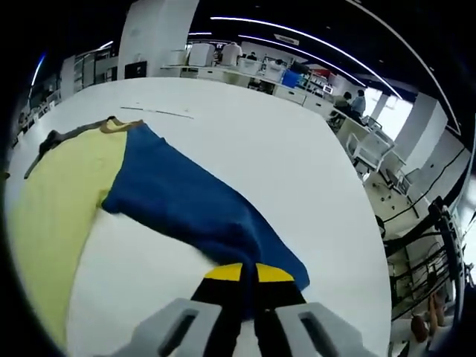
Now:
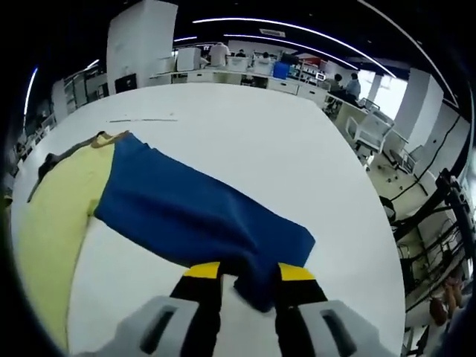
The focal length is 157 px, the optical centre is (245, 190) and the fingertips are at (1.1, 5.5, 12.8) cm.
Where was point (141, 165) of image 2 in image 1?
[158, 160]
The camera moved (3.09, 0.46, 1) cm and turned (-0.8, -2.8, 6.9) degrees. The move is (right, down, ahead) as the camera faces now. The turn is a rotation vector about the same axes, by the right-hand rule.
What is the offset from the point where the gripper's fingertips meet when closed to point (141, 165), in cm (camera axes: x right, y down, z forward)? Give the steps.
Match in image 1: (158, 160)
Lens distortion: too large to triangulate
Depth ≈ 19.2 cm
Right of the camera ≈ -15.2 cm
Down from the camera ≈ -3.7 cm
From the fingertips = (right, down, depth) - fingertips = (-15.2, -3.7, 19.2) - (1.1, 5.5, 12.8) = (-16.3, -9.2, 6.4) cm
Between the fingers? no
